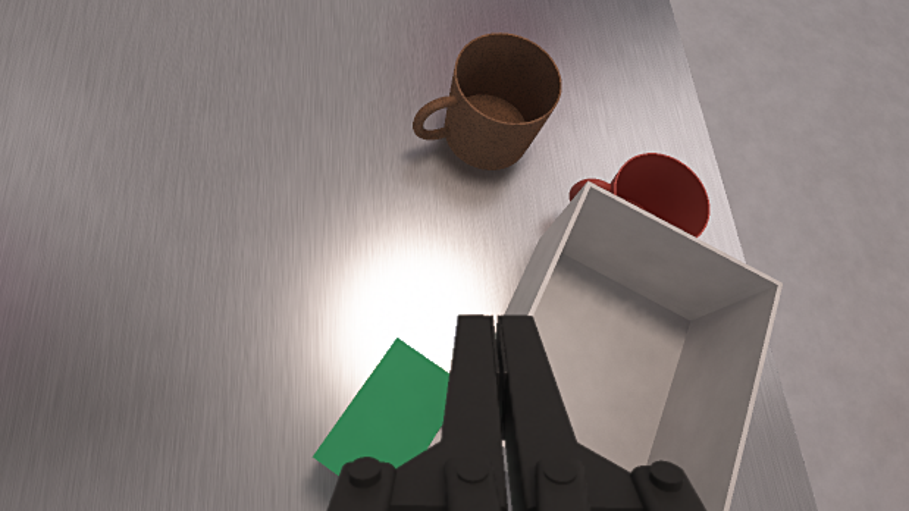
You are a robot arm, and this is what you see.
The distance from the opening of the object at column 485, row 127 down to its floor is 9.1 cm.
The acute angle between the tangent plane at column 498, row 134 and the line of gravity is 2°.
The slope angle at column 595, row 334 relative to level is 0°.
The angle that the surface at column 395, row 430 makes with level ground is 0°.
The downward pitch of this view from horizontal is 69°.
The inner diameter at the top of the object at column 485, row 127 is 9.6 cm.
